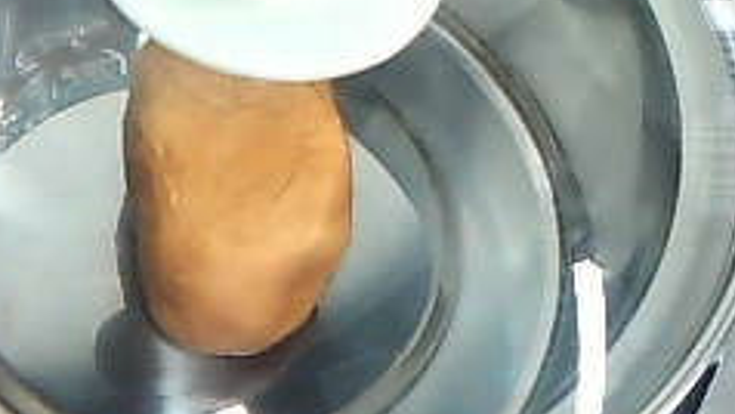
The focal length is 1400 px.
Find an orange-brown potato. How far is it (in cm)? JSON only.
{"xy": [239, 199], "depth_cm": 31.9}
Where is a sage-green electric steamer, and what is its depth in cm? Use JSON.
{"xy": [146, 186], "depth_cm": 32.8}
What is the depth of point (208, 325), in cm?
32.9
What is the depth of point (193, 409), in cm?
36.1
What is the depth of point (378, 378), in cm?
38.1
